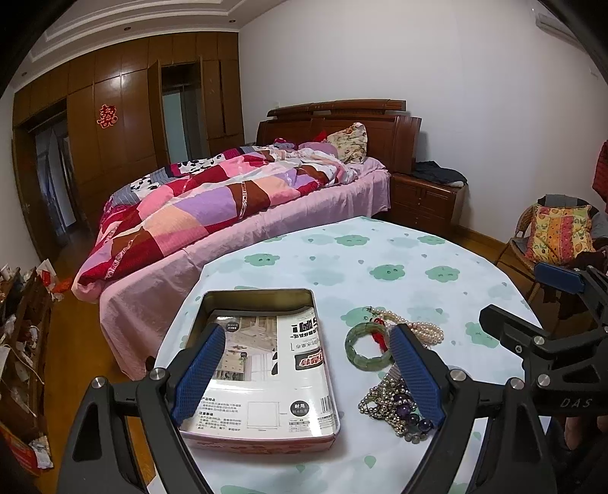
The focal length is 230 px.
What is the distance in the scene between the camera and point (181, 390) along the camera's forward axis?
0.064m

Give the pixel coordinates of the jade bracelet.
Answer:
[366, 344]

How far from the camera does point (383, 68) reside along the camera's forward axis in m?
1.441

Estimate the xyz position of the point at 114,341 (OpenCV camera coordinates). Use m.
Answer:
(-0.696, 0.287, 0.596)

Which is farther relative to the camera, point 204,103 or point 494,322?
point 204,103

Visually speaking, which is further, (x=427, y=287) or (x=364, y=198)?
(x=364, y=198)

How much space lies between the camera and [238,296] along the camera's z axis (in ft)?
1.010

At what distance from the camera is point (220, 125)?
9.311ft

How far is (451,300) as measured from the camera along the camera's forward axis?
324 millimetres

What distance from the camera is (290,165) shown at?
1.394 meters

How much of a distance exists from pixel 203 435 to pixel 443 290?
385 mm

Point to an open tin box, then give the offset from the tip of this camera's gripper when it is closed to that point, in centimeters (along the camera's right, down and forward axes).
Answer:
(262, 364), offset (-5.1, 8.5, 12.3)

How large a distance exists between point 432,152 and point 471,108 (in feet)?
1.775

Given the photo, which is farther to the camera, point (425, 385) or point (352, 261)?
point (352, 261)

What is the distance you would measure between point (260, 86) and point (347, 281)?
3.351 m

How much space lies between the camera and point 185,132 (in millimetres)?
3115

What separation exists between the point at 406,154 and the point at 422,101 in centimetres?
52.6

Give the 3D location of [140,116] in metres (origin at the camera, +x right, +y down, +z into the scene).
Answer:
(-2.136, -1.881, 1.993)

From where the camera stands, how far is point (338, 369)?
251 millimetres
